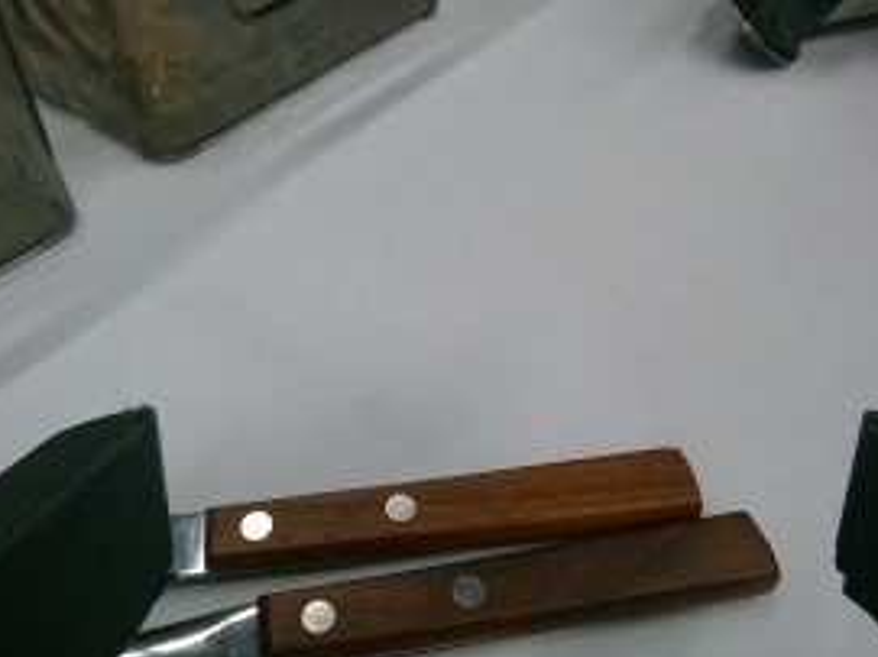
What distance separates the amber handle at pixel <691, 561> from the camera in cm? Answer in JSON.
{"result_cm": 13.3}
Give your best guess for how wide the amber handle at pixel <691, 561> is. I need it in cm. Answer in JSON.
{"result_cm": 1.4}
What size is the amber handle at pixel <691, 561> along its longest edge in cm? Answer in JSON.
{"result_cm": 9.6}
